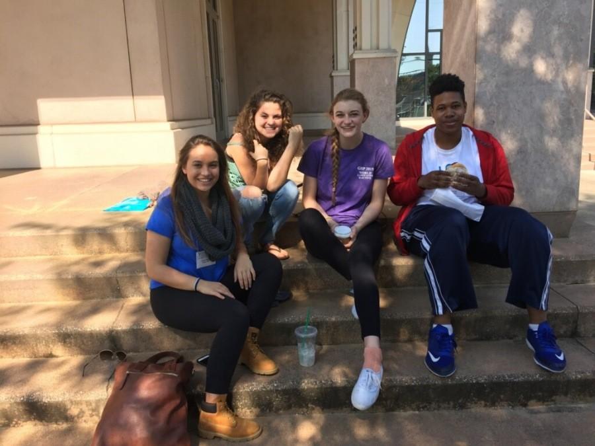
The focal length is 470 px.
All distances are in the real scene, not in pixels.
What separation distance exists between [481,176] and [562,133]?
0.94 meters

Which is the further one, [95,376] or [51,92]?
[51,92]

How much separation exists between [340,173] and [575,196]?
70.3 inches

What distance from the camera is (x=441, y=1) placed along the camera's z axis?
17688 mm

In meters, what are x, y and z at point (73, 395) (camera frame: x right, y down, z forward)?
(-1.12, 0.86, 2.36)

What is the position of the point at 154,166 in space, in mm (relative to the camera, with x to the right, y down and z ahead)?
(-1957, -778, 6441)

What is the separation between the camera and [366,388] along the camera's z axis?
2.29m

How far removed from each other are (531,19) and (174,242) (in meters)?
2.73

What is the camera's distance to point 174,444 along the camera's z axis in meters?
2.08

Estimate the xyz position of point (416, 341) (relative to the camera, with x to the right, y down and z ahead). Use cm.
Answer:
(71, 71, 281)

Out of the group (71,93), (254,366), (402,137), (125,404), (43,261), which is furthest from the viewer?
(402,137)

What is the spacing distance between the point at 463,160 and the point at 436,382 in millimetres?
1314

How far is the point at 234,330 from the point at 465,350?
1.36 meters

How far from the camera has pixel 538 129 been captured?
3307 mm

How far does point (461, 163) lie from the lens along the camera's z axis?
9.32 ft

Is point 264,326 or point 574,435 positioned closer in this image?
point 574,435

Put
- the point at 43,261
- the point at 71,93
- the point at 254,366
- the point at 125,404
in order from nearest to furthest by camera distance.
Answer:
the point at 125,404
the point at 254,366
the point at 43,261
the point at 71,93

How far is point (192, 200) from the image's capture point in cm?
240

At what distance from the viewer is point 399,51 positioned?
17938mm

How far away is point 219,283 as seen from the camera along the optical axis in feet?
8.08

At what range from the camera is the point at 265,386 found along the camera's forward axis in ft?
7.87

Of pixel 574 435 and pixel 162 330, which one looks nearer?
pixel 574 435

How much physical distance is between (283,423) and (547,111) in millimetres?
2699
